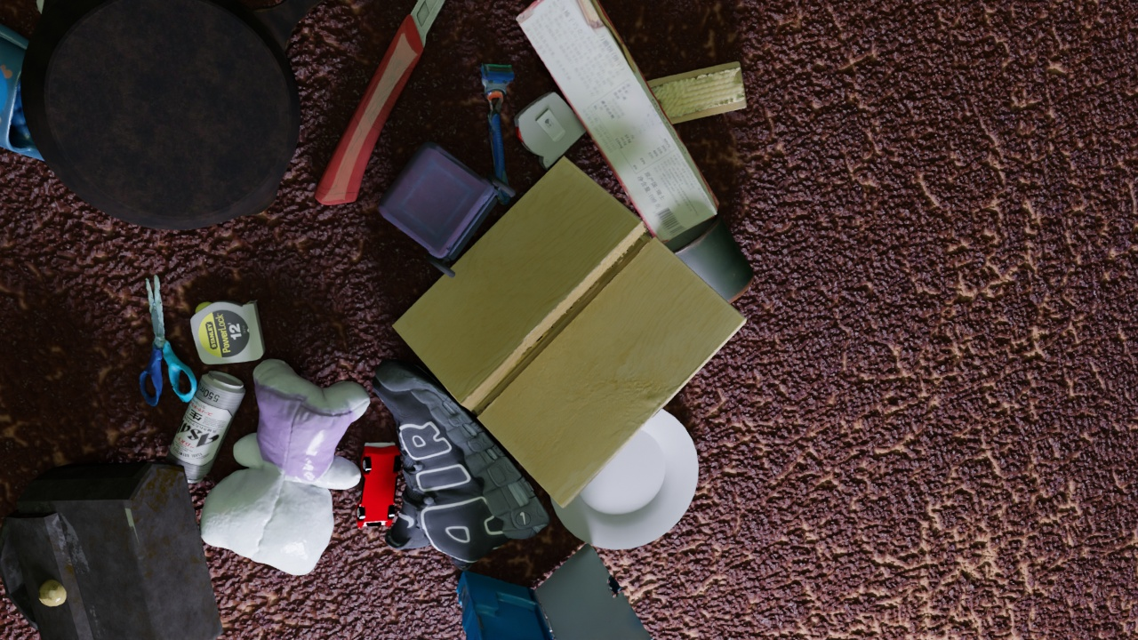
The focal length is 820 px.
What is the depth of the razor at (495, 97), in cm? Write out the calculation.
Edge pixels: (500, 64), (500, 201)
Real size across the line of sight ≈ 14.0 cm
Apparent size = 201 - 64 = 137 px
Distance from the camera = focal length · real size / apparent size = 820 · 14.0 / 137 = 83.8 cm
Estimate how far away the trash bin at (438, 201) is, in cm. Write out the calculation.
Edge pixels: (506, 185), (442, 271)
Real size across the line of sight ≈ 10.1 cm
Apparent size = √((506 - 442)² + (271 - 185)²) = 107 px
Distance from the camera = focal length · real size / apparent size = 820 · 10.1 / 107 = 77.4 cm
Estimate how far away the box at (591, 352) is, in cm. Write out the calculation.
Edge pixels: (661, 241), (480, 422)
Real size across the line of sight ≈ 25.0 cm
Apparent size = √((661 - 480)² + (422 - 241)²) = 256 px
Distance from the camera = focal length · real size / apparent size = 820 · 25.0 / 256 = 80.1 cm
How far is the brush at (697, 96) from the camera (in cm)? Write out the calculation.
Edge pixels: (659, 103), (743, 83)
Real size across the line of sight ≈ 9.1 cm
Apparent size = √((743 - 659)² + (103 - 83)²) = 86 px
Distance from the camera = focal length · real size / apparent size = 820 · 9.1 / 86 = 86.8 cm
